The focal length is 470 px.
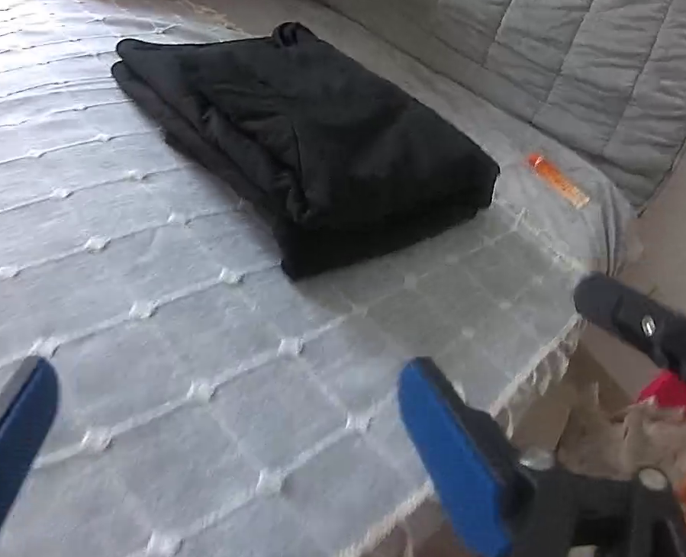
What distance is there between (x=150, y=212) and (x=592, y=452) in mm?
592

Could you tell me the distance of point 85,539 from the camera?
18.1 cm

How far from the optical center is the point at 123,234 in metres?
0.324

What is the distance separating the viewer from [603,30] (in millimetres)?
654

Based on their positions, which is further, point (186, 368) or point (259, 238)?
point (259, 238)

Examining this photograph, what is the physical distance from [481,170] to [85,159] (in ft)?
1.295

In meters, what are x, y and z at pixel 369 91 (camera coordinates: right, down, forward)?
(0.036, -0.203, 0.492)

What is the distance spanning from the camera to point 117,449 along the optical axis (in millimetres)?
222

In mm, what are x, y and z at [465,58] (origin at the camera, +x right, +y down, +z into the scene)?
(256, -409, 818)

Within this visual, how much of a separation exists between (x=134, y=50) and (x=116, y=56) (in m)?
0.112

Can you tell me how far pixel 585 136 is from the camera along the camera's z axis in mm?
730

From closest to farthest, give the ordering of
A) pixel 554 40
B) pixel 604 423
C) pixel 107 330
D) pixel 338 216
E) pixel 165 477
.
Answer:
pixel 165 477 < pixel 107 330 < pixel 338 216 < pixel 604 423 < pixel 554 40

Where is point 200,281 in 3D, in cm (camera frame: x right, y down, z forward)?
(-10.1, 0.3, 32.3)

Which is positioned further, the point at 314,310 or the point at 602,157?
the point at 602,157

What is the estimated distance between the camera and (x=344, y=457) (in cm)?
27.5

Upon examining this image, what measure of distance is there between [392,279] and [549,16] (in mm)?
649

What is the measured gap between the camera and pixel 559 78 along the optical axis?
0.727 meters

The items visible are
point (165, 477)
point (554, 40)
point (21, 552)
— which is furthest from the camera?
point (554, 40)

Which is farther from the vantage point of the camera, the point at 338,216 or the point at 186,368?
the point at 338,216

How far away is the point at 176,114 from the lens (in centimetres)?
40.5

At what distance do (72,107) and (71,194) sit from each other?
15.2cm

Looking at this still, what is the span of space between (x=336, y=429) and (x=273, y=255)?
0.150 metres

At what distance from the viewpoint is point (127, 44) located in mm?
453
